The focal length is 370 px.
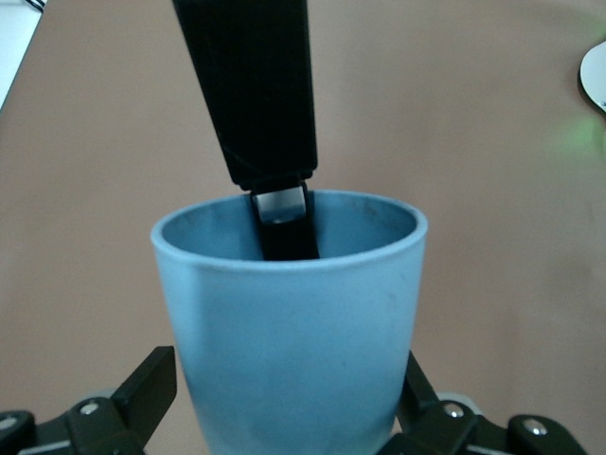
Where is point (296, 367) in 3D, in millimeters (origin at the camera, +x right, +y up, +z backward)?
(-2, -36, -96)

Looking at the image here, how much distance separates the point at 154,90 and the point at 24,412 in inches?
23.25

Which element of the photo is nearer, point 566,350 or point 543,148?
point 566,350

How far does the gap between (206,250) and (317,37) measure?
0.590 m

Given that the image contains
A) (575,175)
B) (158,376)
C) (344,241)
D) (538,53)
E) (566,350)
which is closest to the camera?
(158,376)

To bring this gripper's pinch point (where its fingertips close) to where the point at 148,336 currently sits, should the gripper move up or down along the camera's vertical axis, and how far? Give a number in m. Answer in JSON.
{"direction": "down", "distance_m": 0.086}

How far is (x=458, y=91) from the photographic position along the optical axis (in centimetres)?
61.7

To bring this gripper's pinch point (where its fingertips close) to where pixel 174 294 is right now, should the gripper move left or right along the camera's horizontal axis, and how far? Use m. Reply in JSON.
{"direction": "left", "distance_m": 0.026}

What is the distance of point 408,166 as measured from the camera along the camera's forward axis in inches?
23.01

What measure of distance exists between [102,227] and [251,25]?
1.740ft

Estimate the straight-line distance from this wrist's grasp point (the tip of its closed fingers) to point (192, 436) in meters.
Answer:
0.416

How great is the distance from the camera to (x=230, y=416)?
0.110 meters

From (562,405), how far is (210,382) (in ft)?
1.997

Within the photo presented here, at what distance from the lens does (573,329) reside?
0.545 metres

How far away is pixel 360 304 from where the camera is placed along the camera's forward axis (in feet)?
0.305

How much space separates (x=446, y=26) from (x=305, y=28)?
66.9 centimetres

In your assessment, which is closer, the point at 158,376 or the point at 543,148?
the point at 158,376

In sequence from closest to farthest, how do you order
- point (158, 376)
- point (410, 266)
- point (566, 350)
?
point (410, 266) < point (158, 376) < point (566, 350)

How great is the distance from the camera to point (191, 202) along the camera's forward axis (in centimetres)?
55.8

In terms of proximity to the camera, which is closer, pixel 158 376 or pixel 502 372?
pixel 158 376

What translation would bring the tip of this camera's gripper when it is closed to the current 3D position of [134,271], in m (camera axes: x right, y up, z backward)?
(-0.239, 0.004, -0.367)

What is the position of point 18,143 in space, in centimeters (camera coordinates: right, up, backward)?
(-44.5, 13.6, -56.3)

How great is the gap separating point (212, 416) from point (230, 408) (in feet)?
0.039

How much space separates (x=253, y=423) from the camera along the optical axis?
10.8cm

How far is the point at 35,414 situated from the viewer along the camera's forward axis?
1.594ft

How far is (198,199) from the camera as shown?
55.9 centimetres

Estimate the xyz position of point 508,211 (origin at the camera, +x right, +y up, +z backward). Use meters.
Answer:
(0.322, 0.031, -0.578)
